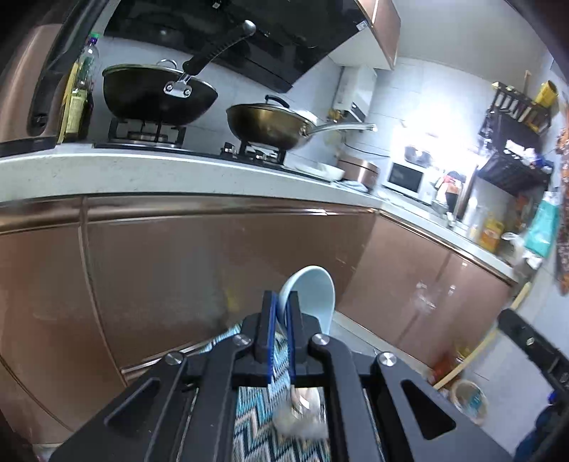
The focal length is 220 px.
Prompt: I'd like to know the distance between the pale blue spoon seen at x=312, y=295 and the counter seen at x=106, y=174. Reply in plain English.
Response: roughly 24 centimeters

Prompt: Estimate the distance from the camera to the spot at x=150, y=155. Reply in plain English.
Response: About 21 centimeters from the camera.

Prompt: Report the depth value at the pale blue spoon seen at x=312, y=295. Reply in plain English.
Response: The camera is 13 centimeters from the pale blue spoon seen at x=312, y=295.

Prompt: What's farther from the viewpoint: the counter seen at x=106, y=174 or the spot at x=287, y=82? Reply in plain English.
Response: The spot at x=287, y=82 is more distant.

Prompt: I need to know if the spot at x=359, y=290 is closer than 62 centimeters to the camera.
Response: No

